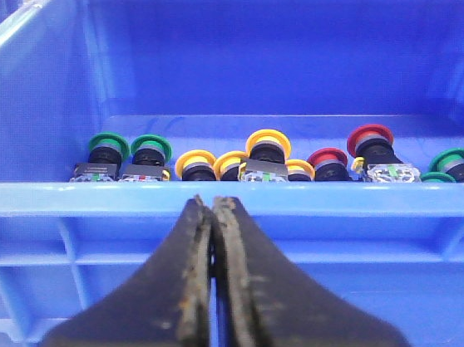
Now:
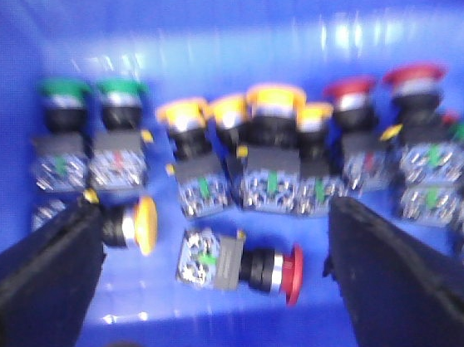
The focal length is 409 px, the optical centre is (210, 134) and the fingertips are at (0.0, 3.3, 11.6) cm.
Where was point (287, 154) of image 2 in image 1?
[278, 164]
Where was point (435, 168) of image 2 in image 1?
[395, 177]
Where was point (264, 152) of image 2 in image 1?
[260, 162]
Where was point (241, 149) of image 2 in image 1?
[242, 164]
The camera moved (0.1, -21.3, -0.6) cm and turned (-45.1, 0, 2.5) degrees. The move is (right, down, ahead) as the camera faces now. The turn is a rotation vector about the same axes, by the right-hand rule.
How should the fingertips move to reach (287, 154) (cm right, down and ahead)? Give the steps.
Same point in image 1: (278, 164)
Lens distortion: small
Without the rotation = (278, 164) rotated by (45.1, 0, -2.5) degrees = (293, -225)
Disparity in y = -225 - 154 = -379 px
Pixels from centre = -225 - 134 = -359 px
Depth = (focal length × move down - pixels from centre × move ahead) / disparity = (409 × (-21.3) - (-359) × (-0.6)) / (-379) = (-8711.7 - 215.4) / (-379) = -8927.1 / (-379) = 23.6 cm
Right of the camera = (x - centre x) × depth / focal length = (287 - 210) × 23.6 / 409 = 4.4 cm
Down from the camera = (y - centre y) × depth / focal length = (154 - 134) × 23.6 / 409 = 1.2 cm
From the fingertips = (right, down, depth) - fingertips = (4.4, 1.2, 23.6) - (0.0, 3.3, 11.6) = (4.4, -2.1, 12.0) cm
Would the fingertips close on that exact spot? no
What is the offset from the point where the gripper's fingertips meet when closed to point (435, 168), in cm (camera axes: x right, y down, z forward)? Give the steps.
Same point in image 1: (395, 177)
Lens distortion: small
Without the rotation = (395, 177) rotated by (45.1, 0, -2.5) degrees = (443, -211)
Disparity in y = -211 - 168 = -379 px
Pixels from centre = -211 - 134 = -345 px
Depth = (focal length × move down - pixels from centre × move ahead) / disparity = (409 × (-21.3) - (-345) × (-0.6)) / (-379) = (-8711.7 - 207) / (-379) = -8918.7 / (-379) = 23.5 cm
Right of the camera = (x - centre x) × depth / focal length = (435 - 210) × 23.5 / 409 = 12.9 cm
Down from the camera = (y - centre y) × depth / focal length = (168 - 134) × 23.5 / 409 = 2.0 cm
From the fingertips = (right, down, depth) - fingertips = (12.9, 2.0, 23.5) - (0.0, 3.3, 11.6) = (12.9, -1.3, 11.9) cm
Would the fingertips close on that exact spot? no
